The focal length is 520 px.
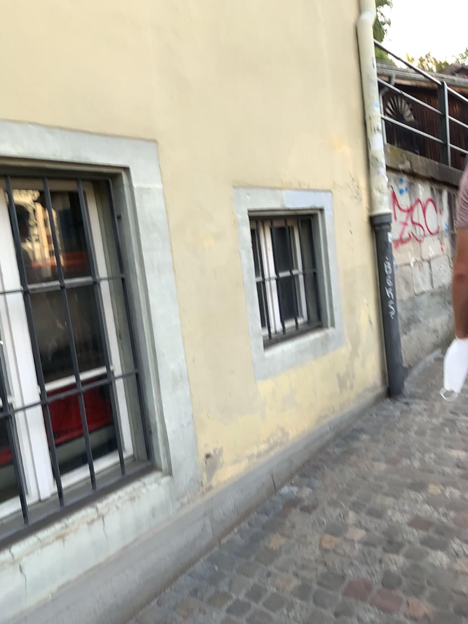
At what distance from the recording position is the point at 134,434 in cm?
235

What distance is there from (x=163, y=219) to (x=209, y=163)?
0.44 metres

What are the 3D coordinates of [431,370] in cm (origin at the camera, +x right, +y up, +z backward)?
(172, -53, -457)

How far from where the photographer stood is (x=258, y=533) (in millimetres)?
2502

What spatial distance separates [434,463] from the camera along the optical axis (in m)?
2.88

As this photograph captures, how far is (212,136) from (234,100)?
296 mm

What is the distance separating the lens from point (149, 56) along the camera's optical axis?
2.25 meters

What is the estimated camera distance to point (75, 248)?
8.14 ft

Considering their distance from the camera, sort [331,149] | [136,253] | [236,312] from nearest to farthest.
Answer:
[136,253]
[236,312]
[331,149]

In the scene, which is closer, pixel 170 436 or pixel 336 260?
pixel 170 436

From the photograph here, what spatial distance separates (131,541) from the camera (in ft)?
6.91

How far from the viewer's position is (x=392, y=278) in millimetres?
3947

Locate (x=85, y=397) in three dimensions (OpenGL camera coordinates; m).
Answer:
(-0.70, -0.41, -2.44)

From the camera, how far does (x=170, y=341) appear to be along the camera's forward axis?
2.32 meters

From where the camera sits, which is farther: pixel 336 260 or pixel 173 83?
pixel 336 260

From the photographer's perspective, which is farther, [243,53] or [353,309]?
[353,309]

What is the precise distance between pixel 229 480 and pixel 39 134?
177cm

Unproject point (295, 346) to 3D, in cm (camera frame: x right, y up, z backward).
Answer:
(36, -21, -312)

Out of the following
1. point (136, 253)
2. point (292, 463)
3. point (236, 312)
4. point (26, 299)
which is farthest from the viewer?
point (292, 463)

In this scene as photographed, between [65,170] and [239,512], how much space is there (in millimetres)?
1777

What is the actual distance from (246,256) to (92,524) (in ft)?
4.88

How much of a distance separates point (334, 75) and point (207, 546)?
117 inches

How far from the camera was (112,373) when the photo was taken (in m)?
2.21
